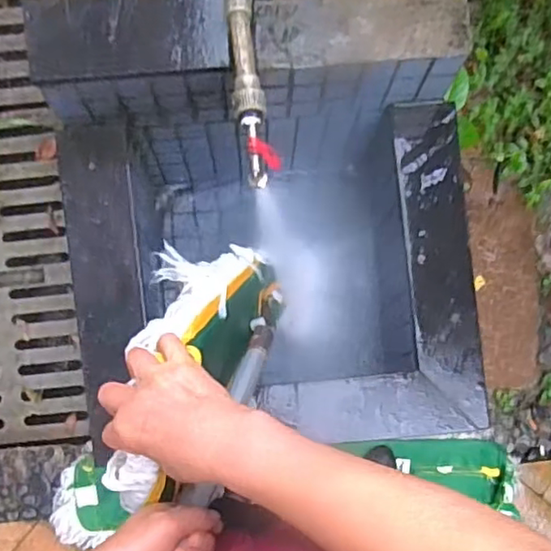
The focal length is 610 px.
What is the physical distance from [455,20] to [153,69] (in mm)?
418

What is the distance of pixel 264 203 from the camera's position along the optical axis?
126.3 cm

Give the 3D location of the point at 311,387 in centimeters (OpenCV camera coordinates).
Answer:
(5.9, 18.6, 97.4)

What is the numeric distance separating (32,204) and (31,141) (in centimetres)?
14.2

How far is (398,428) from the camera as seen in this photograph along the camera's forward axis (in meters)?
0.96

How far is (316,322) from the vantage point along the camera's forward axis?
1255 mm

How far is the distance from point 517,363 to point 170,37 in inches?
36.75

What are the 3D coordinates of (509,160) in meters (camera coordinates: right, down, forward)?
(0.500, -0.226, 1.381)

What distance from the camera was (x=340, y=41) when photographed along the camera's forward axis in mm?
944

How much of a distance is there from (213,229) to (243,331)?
0.56m

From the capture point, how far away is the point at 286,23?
0.94 m

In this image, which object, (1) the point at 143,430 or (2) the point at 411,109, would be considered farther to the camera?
(2) the point at 411,109

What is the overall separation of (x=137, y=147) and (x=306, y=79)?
0.29 m

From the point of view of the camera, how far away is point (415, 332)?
995 mm

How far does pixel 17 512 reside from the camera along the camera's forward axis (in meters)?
1.19

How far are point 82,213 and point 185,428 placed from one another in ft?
2.30

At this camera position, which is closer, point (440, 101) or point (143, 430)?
point (143, 430)

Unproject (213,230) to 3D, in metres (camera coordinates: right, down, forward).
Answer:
(-0.123, -0.075, 1.301)

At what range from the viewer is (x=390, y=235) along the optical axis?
120.4cm

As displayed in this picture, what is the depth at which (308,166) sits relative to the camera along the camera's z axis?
1.26 m
